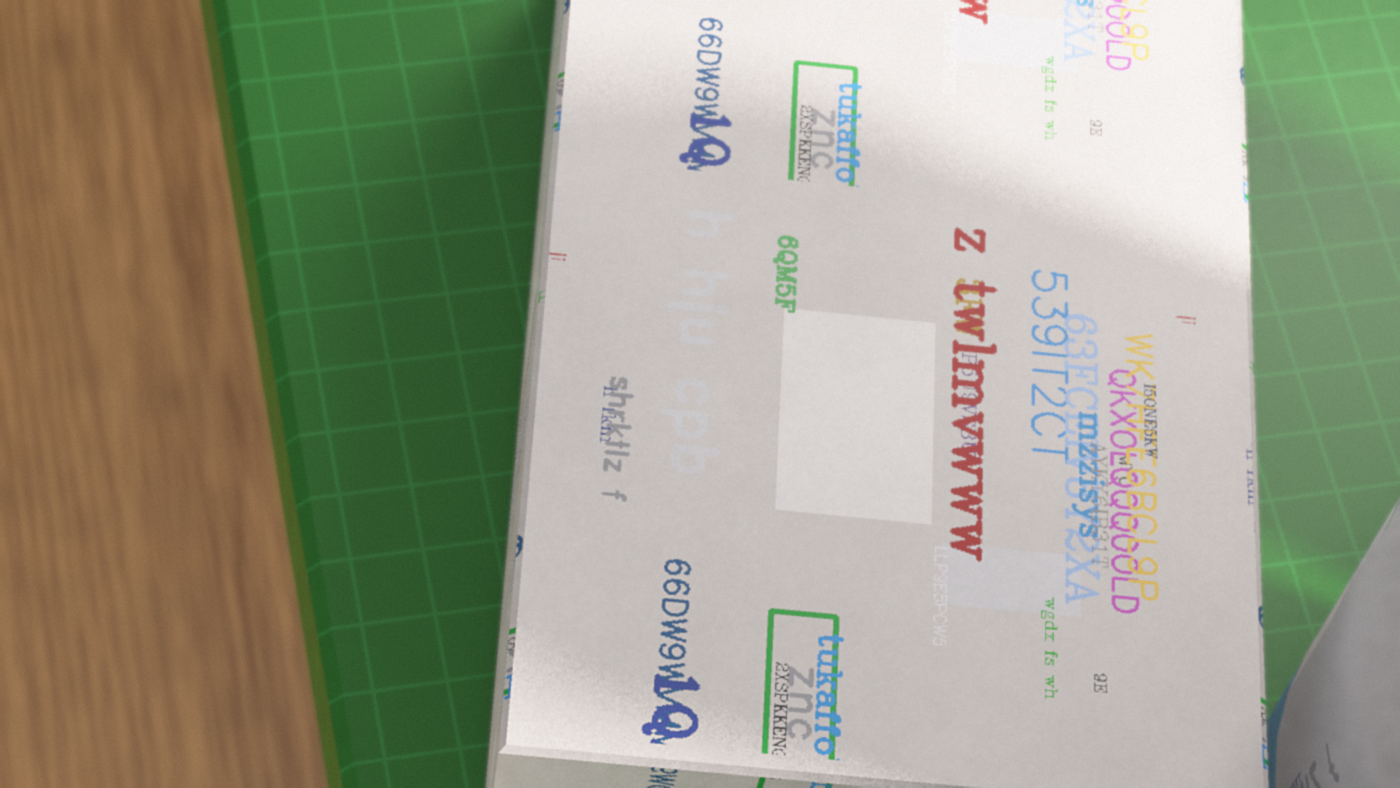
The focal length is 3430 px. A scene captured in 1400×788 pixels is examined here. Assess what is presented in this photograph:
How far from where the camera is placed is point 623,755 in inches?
15.54

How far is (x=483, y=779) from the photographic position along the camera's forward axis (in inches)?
18.28

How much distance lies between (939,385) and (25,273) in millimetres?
1195

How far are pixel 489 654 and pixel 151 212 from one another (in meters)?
1.147

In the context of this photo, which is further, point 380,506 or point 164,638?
point 164,638

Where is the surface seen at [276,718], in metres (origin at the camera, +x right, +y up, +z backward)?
(-0.182, -0.139, -1.472)

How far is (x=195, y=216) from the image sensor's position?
1.593 m

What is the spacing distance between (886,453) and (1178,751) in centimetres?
5.1

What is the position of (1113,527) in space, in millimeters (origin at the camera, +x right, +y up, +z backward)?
(50, -16, -416)

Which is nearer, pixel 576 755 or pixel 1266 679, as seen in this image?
pixel 576 755

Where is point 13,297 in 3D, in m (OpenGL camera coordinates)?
(-0.313, 0.044, -1.561)

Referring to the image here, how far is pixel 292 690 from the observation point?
1479mm

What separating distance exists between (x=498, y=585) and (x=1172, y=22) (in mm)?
121

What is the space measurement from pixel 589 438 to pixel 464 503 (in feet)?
0.242

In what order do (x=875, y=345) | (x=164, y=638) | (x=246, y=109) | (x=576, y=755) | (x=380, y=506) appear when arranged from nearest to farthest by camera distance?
1. (x=576, y=755)
2. (x=875, y=345)
3. (x=380, y=506)
4. (x=246, y=109)
5. (x=164, y=638)

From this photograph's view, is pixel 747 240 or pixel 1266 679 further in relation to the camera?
pixel 1266 679

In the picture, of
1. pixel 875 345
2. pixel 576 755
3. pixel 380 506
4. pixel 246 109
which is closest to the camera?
pixel 576 755

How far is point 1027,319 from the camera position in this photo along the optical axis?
0.430 meters

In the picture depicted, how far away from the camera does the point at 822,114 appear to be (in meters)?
0.442

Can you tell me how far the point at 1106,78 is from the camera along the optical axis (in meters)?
0.450

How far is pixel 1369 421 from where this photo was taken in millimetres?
508

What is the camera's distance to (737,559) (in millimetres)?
409

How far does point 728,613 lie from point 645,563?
0.038 feet
